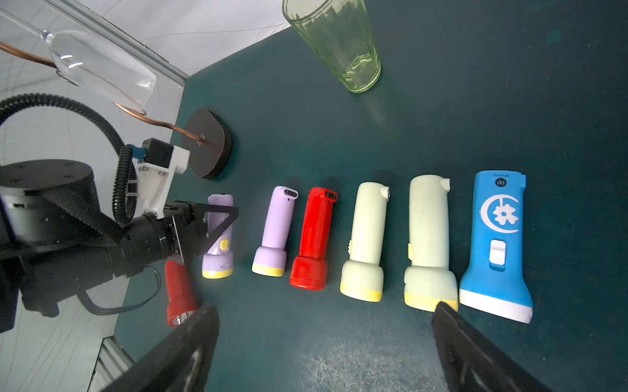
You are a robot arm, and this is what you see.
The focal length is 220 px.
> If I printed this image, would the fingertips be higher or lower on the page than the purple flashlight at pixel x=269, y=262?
Lower
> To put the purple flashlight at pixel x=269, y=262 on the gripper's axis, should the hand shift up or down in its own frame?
Down
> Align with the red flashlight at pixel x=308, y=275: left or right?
Left
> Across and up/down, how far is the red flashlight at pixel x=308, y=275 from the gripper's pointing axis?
Left by 1.6 cm, down by 11.8 cm
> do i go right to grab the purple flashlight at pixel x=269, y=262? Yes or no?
No
